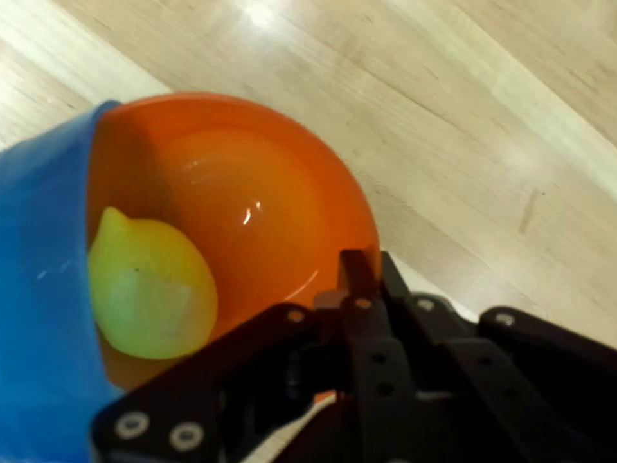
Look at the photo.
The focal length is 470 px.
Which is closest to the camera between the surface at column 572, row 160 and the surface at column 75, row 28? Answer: the surface at column 75, row 28
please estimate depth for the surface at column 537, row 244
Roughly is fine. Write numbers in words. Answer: twenty-seven centimetres
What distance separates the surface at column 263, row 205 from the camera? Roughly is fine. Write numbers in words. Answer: nineteen centimetres
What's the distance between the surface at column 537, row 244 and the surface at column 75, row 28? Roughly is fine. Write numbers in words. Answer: twenty-six centimetres
